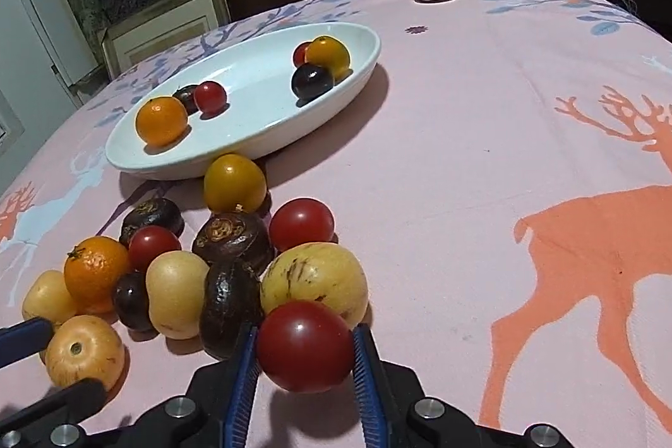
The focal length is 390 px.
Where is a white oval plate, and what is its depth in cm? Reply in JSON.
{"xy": [266, 60], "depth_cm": 39.2}
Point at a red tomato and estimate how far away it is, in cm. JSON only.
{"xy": [305, 343], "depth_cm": 10.8}
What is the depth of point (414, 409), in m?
0.07
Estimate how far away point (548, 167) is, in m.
0.18
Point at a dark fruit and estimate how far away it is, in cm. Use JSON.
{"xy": [312, 81], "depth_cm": 27.5}
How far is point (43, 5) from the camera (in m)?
1.14
